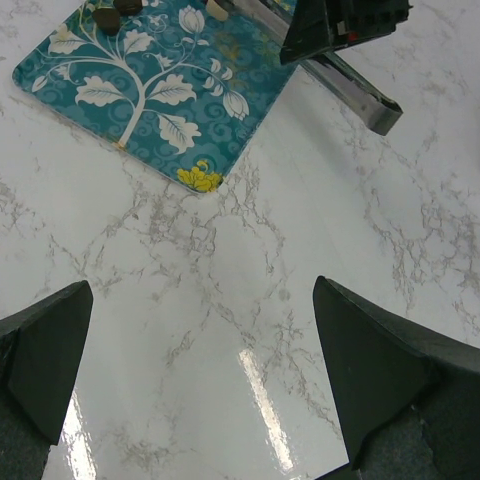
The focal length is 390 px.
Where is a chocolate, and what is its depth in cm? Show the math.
Pixel: (106, 19)
Endpoints: (95, 22), (120, 22)
Apparent size = 120 - 95 = 25 px
True size: about 3.0 cm
Depth = focal length * true size / apparent size = 390 * 3.0 / 25 = 46.8 cm
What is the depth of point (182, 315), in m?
0.387
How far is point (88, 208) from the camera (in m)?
0.408
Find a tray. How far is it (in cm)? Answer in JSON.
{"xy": [180, 89], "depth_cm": 47.3}
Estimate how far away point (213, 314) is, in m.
0.392
